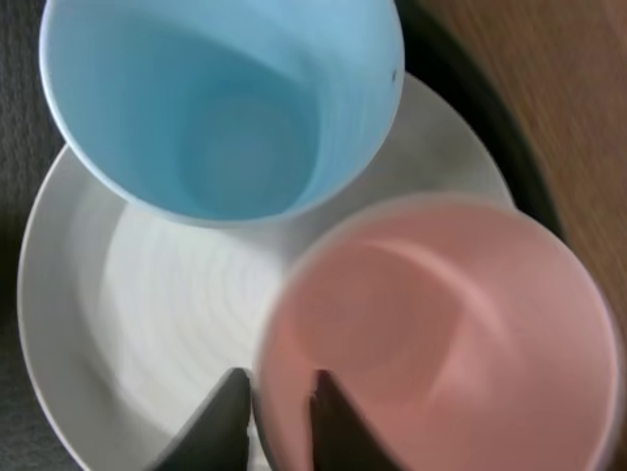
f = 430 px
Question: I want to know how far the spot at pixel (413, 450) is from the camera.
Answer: About 12.7 centimetres.

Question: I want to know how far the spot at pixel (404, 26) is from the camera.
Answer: About 18.1 centimetres.

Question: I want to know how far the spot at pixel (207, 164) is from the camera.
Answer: About 16.7 centimetres.

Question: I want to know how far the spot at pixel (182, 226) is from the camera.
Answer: About 16.7 centimetres.

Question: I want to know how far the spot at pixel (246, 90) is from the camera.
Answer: About 16.2 centimetres.

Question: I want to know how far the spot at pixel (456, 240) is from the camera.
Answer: About 11.3 centimetres.

